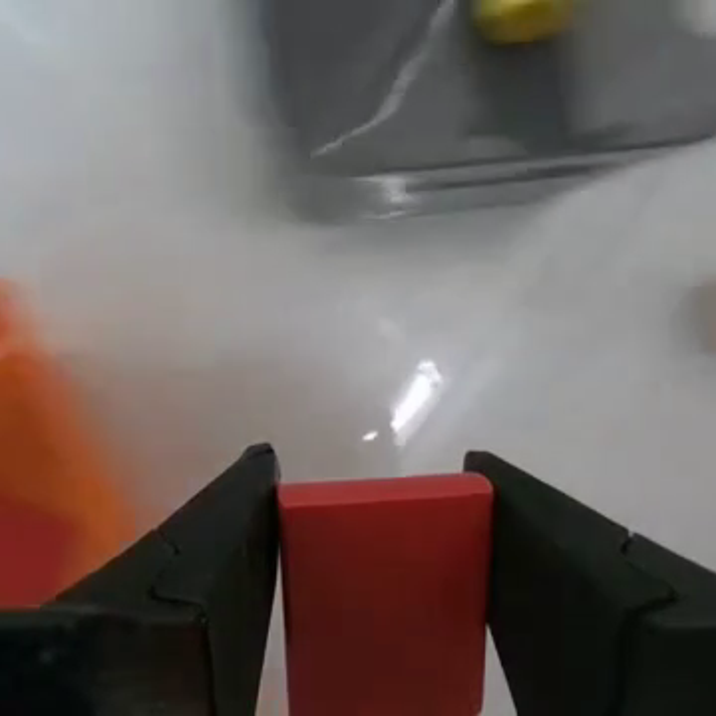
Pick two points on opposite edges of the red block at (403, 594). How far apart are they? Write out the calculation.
Physical size ≈ 2.7 cm
Edges: (285, 594), (486, 594)
Size in pixels = 486 − 285 = 201 px
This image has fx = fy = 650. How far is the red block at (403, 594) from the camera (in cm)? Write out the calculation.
Depth = focal length × physical size ÷ size in pixels = 650 × 2.7 ÷ 201 = 8.7 cm
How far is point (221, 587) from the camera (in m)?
0.06
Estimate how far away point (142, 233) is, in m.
0.23
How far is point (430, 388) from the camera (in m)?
0.24
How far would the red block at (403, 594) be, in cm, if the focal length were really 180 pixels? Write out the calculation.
Depth = focal length × physical size ÷ size in pixels = 180 × 2.7 ÷ 201 = 2.4 cm
